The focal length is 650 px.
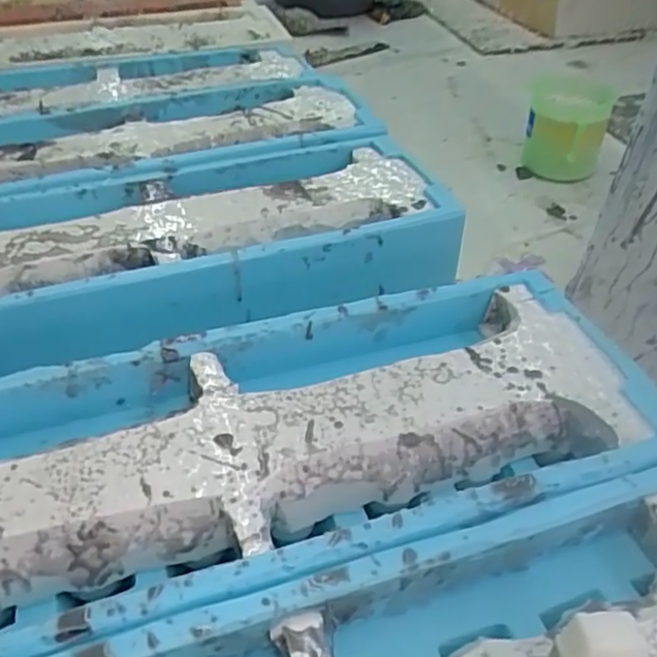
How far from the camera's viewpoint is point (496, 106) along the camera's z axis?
3.197 ft

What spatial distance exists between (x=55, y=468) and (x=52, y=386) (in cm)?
6.2

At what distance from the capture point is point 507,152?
841mm

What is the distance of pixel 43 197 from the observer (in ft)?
1.816

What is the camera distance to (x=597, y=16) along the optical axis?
1086 mm

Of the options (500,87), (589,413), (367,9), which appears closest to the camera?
(589,413)

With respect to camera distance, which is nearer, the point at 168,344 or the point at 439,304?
the point at 168,344

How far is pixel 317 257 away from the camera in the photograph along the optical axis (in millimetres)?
497

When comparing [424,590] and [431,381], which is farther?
[431,381]

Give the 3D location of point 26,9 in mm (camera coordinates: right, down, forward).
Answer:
(-482, -509, 1041)

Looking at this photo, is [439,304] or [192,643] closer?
[192,643]

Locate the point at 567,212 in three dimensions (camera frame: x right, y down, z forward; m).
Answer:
(0.268, -0.130, 0.731)

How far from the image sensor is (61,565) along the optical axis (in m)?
0.302

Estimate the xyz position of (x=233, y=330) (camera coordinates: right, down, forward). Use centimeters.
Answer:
(-5.7, 0.1, 39.6)

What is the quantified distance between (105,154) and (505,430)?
45.6 centimetres

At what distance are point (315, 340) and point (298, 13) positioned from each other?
91.3 cm

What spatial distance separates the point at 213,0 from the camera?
3.339 feet

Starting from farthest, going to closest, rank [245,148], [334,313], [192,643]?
[245,148] → [334,313] → [192,643]

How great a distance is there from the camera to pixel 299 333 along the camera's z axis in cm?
40.6

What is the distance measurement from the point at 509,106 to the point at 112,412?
79.4 cm

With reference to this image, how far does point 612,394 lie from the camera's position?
0.366 meters

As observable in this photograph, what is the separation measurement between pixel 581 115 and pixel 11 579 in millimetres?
704

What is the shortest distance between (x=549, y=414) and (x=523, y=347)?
0.047 metres
